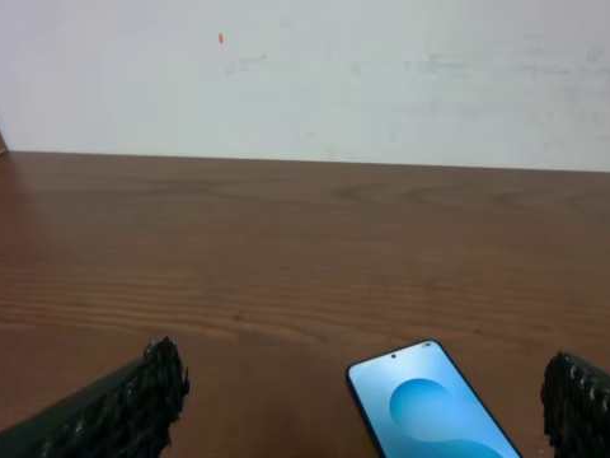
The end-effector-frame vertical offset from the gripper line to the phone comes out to 147 mm down.
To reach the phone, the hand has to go right.
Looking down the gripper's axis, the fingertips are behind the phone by 107 mm.
